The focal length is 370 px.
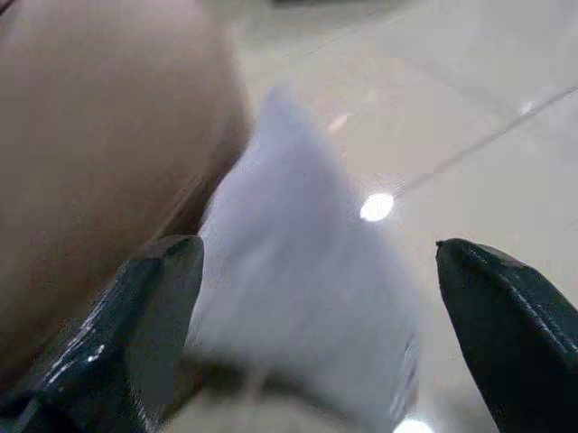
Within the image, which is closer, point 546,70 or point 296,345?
point 296,345

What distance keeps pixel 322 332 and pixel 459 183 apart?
0.50 metres

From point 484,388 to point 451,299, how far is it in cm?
2.3

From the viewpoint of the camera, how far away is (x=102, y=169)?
0.949 ft

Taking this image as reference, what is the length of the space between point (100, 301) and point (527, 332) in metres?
0.08

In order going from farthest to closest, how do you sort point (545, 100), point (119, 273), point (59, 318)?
point (545, 100)
point (59, 318)
point (119, 273)

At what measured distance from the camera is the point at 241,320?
27.3cm

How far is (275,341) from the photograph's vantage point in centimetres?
29.2

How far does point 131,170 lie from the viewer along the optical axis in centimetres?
29.3

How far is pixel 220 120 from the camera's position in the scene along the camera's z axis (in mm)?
345

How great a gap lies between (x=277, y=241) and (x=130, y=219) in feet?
0.38

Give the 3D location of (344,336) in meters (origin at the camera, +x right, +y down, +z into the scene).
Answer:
(0.047, 0.109, 0.334)

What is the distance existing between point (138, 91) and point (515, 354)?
0.34 metres

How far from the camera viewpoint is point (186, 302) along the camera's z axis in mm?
94

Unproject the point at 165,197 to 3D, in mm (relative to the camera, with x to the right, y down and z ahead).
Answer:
(-102, -15, 299)

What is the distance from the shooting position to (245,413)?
0.51m

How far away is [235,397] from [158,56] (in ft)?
1.45

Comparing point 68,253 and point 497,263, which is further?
point 68,253

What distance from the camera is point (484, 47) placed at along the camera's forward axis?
90.9cm

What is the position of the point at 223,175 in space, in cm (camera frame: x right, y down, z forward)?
(-6.3, -3.7, 33.9)

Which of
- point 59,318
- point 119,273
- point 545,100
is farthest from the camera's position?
point 545,100

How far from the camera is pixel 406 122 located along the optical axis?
2.641 ft
